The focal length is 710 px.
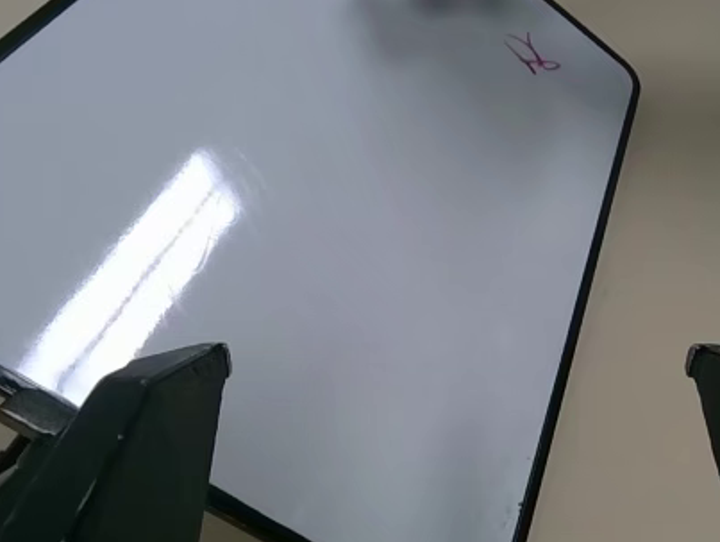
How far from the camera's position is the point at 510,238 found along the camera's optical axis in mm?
246

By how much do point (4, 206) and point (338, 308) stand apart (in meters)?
0.09

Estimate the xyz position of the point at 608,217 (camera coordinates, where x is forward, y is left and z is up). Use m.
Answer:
(0.285, -0.102, 0.022)

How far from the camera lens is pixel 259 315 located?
0.19m

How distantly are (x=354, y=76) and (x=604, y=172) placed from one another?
0.12 metres

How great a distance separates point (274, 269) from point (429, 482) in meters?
0.07

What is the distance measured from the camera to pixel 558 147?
0.28m

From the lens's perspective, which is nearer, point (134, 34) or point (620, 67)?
point (134, 34)

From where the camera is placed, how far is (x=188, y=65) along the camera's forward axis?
214 mm

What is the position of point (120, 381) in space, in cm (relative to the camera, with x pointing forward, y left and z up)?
(7.8, 2.6, -1.2)

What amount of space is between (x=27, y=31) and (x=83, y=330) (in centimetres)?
8.6

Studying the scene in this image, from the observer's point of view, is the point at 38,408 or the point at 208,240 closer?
the point at 38,408

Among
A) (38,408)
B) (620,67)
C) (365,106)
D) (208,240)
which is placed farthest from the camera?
(620,67)

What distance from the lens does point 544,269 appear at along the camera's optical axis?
9.71 inches

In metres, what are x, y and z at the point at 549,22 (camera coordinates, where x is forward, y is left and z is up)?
(0.322, -0.087, 0.113)

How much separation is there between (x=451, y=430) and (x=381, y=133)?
10.2 cm

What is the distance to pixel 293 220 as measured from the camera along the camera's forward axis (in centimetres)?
20.7

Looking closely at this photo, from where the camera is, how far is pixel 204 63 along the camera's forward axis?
21.7cm

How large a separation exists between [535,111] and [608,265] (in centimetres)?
7.0

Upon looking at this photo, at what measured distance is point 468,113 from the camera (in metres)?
0.27

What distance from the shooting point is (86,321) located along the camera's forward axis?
16.7 cm

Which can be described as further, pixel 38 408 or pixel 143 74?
pixel 143 74

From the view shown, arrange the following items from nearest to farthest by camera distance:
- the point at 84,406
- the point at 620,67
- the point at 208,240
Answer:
the point at 84,406 < the point at 208,240 < the point at 620,67
